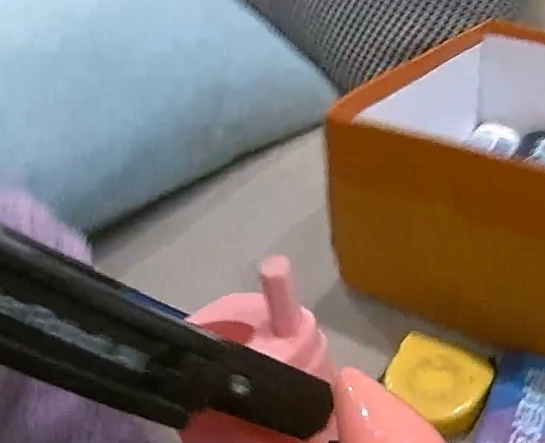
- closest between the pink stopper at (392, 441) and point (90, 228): The pink stopper at (392, 441)
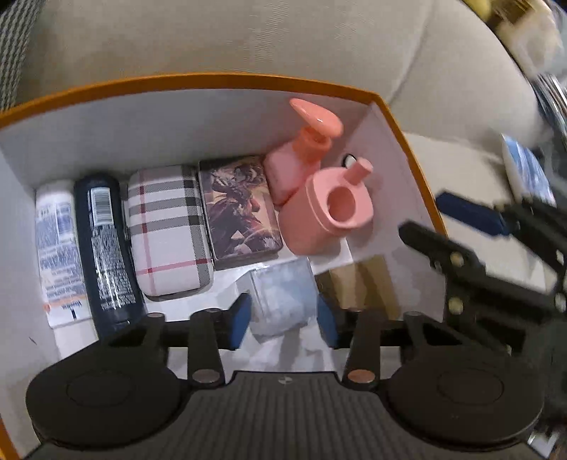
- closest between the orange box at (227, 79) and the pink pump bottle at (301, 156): The orange box
